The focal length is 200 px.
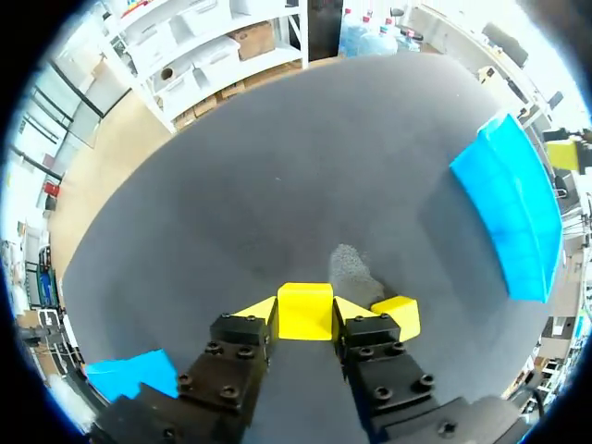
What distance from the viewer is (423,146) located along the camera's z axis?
0.605ft

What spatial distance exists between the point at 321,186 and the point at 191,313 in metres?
0.173

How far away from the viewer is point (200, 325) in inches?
5.84

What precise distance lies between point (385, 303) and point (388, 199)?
0.312ft

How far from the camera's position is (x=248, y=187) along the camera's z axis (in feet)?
0.571

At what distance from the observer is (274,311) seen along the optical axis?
3.91 inches

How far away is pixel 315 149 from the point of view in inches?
7.14

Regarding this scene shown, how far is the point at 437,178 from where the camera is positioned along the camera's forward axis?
0.177m

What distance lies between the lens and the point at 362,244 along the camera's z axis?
0.536 feet

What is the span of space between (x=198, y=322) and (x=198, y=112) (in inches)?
54.59

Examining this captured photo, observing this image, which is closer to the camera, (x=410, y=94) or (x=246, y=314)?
(x=246, y=314)

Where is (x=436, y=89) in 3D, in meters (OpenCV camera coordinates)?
(0.224, -0.233, 0.212)

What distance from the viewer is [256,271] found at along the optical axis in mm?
160

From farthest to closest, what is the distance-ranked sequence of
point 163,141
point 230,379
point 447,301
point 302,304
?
point 163,141 → point 447,301 → point 302,304 → point 230,379

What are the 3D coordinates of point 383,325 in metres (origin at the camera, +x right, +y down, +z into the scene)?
(0.035, 0.044, 0.074)

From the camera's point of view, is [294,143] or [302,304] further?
[294,143]

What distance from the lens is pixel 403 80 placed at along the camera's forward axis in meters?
0.210

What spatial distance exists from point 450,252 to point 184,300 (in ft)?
0.895

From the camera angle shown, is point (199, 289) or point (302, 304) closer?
point (302, 304)

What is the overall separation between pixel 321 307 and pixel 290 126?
17.5cm

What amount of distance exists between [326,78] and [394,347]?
286 millimetres

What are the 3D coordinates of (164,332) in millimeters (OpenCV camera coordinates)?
(-150, 114, 144)

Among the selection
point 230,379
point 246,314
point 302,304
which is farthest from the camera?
point 302,304
